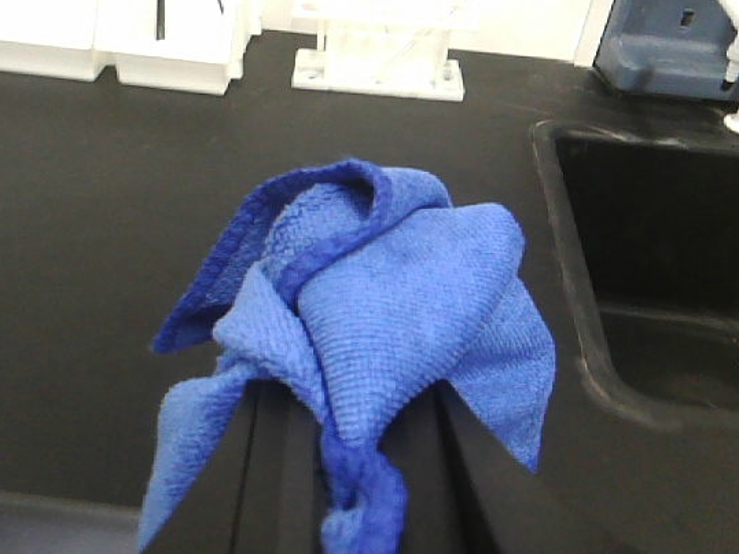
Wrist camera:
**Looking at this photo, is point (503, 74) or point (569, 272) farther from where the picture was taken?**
point (503, 74)

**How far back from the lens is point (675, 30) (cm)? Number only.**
92.1

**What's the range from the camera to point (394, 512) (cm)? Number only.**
8.7

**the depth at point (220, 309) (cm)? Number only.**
16.4

